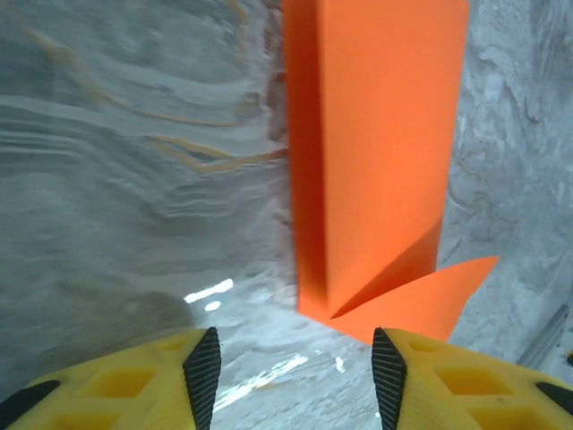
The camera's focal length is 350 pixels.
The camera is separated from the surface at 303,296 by 12.2 cm.
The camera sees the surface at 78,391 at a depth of 5.9 cm.
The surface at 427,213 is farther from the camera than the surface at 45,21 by 10.3 cm.
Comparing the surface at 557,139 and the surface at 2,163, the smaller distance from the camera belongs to the surface at 2,163.
